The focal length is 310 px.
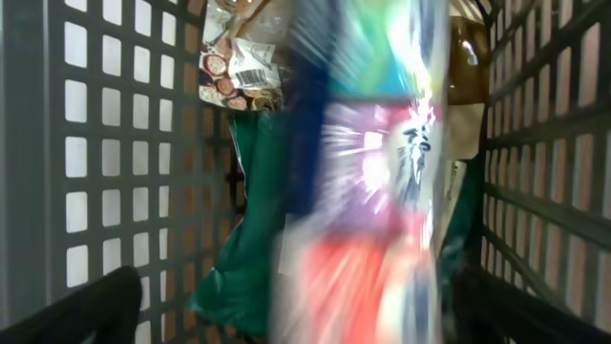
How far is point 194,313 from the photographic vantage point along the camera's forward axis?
0.294 metres

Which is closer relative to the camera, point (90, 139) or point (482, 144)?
point (90, 139)

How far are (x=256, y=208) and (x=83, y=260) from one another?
12.2 cm

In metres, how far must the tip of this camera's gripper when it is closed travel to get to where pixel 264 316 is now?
0.187

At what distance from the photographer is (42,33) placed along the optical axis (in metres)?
0.183

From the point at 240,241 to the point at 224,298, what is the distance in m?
0.057

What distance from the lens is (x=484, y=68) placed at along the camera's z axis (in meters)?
0.247

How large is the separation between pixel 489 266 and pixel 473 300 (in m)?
0.170

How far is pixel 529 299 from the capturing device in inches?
2.77

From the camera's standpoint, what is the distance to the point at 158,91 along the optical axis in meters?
0.254

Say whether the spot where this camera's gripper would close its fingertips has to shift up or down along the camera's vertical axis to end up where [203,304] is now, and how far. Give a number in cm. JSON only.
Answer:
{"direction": "down", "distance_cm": 8.1}

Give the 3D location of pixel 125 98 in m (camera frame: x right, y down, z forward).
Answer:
(-0.136, -0.056, 0.231)

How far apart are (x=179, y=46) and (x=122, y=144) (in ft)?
0.323

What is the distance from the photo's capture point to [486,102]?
0.813ft

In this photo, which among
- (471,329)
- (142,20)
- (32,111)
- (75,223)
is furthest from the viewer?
(142,20)

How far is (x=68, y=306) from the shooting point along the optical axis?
0.219ft

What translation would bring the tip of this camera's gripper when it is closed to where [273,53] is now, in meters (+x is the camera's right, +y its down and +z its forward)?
(-0.025, -0.124, 0.140)

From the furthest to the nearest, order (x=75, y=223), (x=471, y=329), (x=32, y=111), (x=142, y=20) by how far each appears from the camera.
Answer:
(x=142, y=20) > (x=75, y=223) > (x=32, y=111) > (x=471, y=329)

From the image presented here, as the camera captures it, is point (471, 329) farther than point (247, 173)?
No

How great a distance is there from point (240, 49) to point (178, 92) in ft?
0.226

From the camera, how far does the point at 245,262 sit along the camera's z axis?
25.8cm

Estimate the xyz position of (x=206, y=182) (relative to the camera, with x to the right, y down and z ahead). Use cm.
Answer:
(-9.8, 0.9, 30.1)

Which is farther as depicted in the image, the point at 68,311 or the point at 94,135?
the point at 94,135

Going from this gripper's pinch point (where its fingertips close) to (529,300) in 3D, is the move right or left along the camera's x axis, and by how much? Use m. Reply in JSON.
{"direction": "right", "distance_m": 0.052}

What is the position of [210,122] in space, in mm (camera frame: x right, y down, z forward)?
(-94, -49, 301)

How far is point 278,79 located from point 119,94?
0.386 ft

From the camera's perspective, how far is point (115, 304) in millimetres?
80
